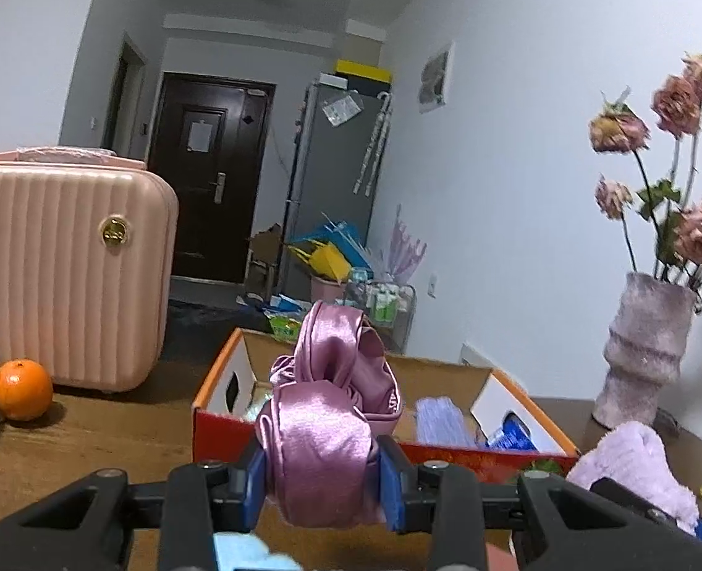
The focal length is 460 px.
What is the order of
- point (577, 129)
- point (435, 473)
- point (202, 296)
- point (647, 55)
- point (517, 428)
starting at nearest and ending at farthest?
point (435, 473) < point (517, 428) < point (647, 55) < point (577, 129) < point (202, 296)

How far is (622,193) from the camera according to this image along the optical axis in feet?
1.996

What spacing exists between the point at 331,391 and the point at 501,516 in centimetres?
7.4

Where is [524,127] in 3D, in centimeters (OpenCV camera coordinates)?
(59.0, -54.6, 143.5)

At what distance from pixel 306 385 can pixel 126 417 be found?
0.345 metres

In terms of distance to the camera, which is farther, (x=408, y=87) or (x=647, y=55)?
(x=408, y=87)

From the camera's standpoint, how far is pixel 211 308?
1.297m

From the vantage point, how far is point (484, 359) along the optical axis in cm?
150.4

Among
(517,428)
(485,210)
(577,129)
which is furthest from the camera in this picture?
(485,210)

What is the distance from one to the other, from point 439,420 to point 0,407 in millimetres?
428

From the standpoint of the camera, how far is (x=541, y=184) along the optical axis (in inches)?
51.98

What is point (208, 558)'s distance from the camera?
0.060m

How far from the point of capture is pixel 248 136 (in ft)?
14.957

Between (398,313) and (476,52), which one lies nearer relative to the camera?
(476,52)

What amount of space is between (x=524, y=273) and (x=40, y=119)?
102.35 inches

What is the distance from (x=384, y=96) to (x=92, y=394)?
299.5cm

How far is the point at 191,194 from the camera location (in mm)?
4534

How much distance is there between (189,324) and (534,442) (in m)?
1.026

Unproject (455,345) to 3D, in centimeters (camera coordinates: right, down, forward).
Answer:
(40.1, 22.4, 172.7)

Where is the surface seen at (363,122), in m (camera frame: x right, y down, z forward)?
(0.091, -1.114, 3.020)

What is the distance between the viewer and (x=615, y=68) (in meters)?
0.989

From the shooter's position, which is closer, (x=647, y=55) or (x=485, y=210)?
(x=647, y=55)

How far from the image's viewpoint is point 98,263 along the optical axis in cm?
40.2
